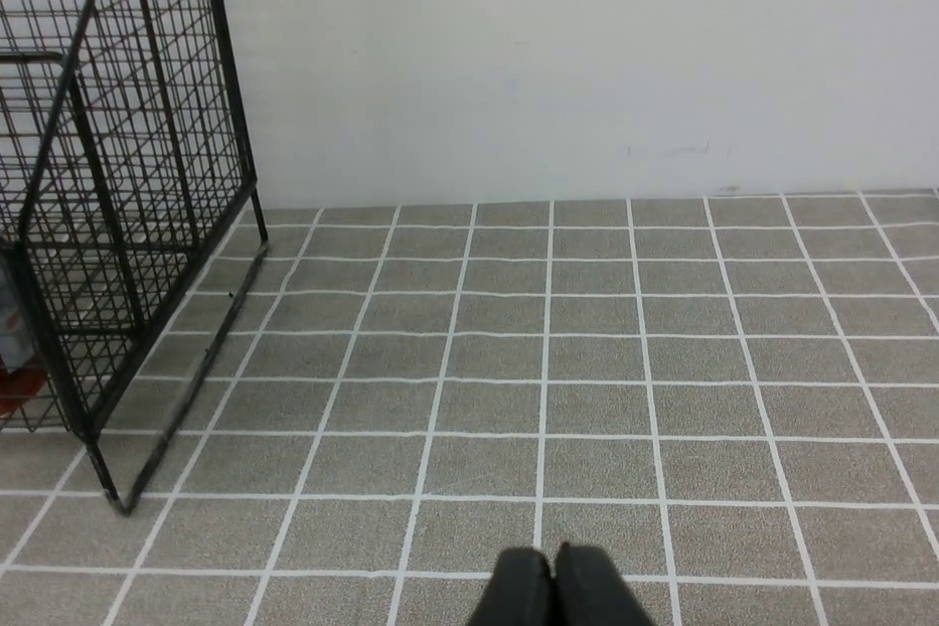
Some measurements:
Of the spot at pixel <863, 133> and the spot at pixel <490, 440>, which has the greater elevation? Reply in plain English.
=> Of the spot at pixel <863, 133> and the spot at pixel <490, 440>, the spot at pixel <863, 133> is higher.
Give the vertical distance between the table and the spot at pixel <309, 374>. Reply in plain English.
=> The spot at pixel <309, 374> is 0.0 cm above the table.
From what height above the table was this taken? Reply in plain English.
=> The lens's height over the table is 24.4 cm.
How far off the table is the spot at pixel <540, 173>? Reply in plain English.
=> The spot at pixel <540, 173> is 1.6 cm above the table.
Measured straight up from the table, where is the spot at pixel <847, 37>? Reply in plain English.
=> Measured up from the table, the spot at pixel <847, 37> is at 9.4 cm.
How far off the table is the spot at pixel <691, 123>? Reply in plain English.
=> The spot at pixel <691, 123> is 4.6 cm above the table.
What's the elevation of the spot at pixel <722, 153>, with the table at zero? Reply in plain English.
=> The spot at pixel <722, 153> is 2.6 cm above the table.
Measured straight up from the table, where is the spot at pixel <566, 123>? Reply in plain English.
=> Measured up from the table, the spot at pixel <566, 123> is at 4.8 cm.
